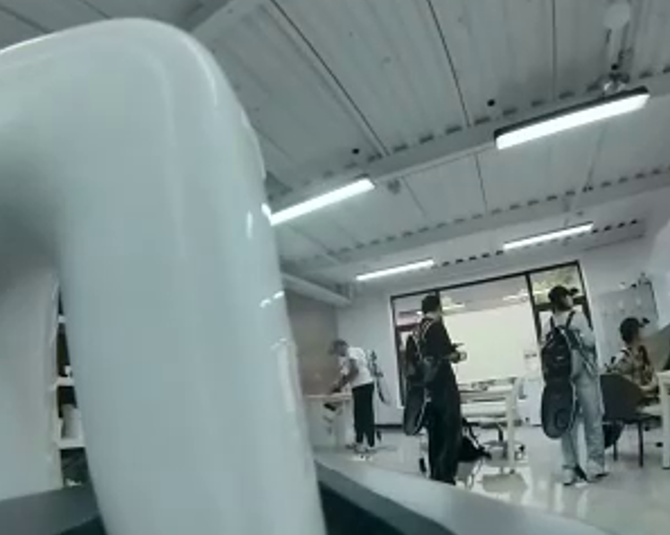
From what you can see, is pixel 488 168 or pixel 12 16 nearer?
pixel 12 16

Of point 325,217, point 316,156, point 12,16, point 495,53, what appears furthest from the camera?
point 325,217

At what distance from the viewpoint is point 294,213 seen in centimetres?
316.6

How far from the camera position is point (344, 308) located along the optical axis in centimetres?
570.1

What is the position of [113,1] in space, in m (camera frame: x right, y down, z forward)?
(-1.120, -1.486, 1.363)

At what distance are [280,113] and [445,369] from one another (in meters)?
2.47

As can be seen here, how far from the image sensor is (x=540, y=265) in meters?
5.38

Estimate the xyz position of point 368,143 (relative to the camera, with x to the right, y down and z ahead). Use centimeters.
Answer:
(31.4, -108.4, 297.8)

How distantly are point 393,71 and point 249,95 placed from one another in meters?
1.03

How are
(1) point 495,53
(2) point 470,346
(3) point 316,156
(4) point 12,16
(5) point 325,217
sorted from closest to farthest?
1. (4) point 12,16
2. (1) point 495,53
3. (3) point 316,156
4. (5) point 325,217
5. (2) point 470,346

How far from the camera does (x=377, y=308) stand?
5.61m

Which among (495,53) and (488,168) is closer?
(495,53)

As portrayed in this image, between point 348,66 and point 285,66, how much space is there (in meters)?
0.42

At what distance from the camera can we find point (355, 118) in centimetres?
266.9

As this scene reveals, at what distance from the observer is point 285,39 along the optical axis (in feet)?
6.25

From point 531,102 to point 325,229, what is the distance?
2.79 metres

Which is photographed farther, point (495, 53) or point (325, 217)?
point (325, 217)

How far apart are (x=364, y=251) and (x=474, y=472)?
10.664ft

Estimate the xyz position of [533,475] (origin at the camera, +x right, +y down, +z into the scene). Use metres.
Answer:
(1.905, 1.858, 2.763)

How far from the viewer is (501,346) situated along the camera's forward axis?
5.21m

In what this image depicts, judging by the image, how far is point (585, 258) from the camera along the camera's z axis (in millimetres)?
5140

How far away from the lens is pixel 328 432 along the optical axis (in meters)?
4.93

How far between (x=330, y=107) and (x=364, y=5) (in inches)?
33.20
